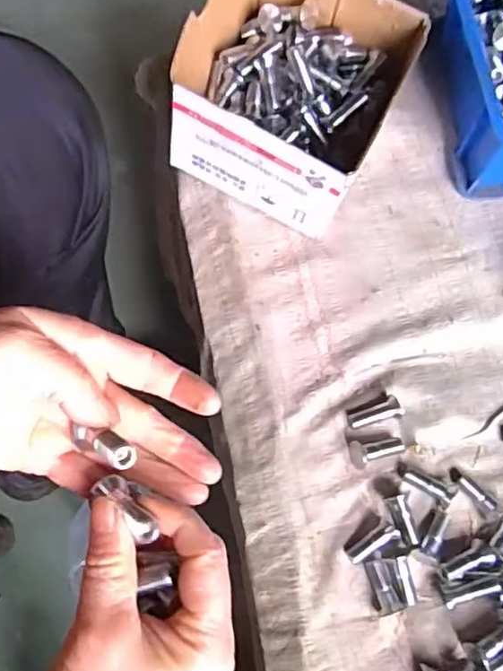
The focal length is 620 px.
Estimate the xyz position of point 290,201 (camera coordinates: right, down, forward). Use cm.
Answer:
(2.7, -9.2, 45.2)

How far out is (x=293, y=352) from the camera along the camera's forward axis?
44.8 cm

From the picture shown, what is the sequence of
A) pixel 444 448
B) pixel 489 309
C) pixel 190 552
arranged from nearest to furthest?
pixel 190 552
pixel 444 448
pixel 489 309

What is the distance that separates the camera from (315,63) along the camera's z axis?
1.590 ft

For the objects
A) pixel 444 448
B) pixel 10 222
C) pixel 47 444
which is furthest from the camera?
pixel 444 448

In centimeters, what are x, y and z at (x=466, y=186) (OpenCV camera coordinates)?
(17.0, -11.6, 51.4)

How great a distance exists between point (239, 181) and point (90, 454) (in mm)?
250

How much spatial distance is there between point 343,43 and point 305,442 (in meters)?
0.297

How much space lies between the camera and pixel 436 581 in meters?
0.405

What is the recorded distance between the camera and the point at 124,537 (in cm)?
24.6

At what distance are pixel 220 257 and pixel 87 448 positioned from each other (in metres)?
0.220

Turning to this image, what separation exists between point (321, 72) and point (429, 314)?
19.4 centimetres

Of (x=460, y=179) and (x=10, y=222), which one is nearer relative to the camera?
(x=10, y=222)

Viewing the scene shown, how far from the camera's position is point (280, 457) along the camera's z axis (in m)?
0.412

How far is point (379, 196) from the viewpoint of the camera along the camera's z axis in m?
0.504

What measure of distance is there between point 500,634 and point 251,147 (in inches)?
13.91

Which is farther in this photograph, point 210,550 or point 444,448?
point 444,448

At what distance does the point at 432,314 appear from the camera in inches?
18.54

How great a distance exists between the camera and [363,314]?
0.467 meters

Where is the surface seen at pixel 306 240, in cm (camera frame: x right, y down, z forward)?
(4.1, -6.9, 48.1)

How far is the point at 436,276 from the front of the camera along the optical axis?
483mm

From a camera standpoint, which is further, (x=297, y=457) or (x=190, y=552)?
(x=297, y=457)

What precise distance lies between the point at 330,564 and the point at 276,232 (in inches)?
9.58
